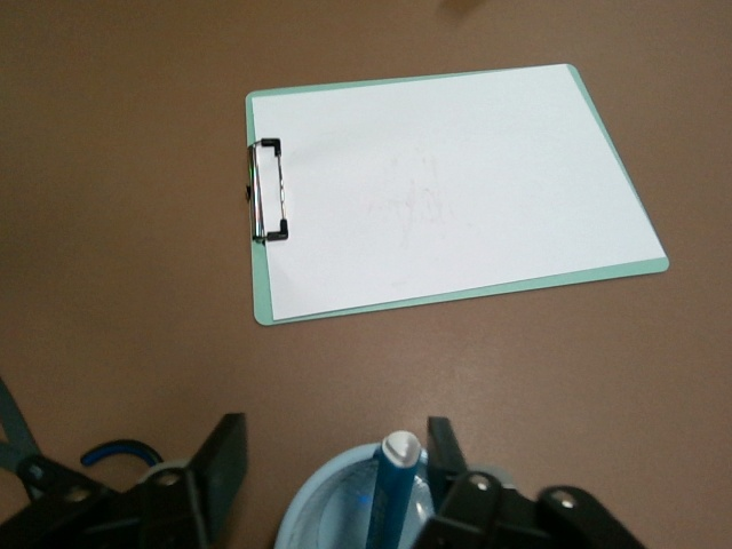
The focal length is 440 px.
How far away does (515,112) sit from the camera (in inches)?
15.46

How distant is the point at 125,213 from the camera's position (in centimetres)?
34.3

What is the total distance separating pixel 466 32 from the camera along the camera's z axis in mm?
439

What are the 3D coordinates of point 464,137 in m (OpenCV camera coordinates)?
(0.082, -0.119, 0.378)

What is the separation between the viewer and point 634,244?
33.9 centimetres

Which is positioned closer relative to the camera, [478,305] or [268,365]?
[268,365]

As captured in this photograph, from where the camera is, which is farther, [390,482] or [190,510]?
[390,482]

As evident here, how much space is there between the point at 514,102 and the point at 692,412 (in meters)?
0.282

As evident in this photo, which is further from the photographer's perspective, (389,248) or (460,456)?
(389,248)

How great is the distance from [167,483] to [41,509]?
2.6 cm

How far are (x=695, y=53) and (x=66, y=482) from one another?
629 mm

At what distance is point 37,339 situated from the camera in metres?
0.299

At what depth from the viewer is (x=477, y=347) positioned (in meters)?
0.303

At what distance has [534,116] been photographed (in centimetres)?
39.1

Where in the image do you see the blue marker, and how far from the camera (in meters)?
(394,491), 0.164 meters

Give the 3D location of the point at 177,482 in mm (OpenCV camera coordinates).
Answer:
(-49, 52, 111)

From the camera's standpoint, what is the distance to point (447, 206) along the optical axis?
1.143ft

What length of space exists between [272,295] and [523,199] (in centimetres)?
20.9
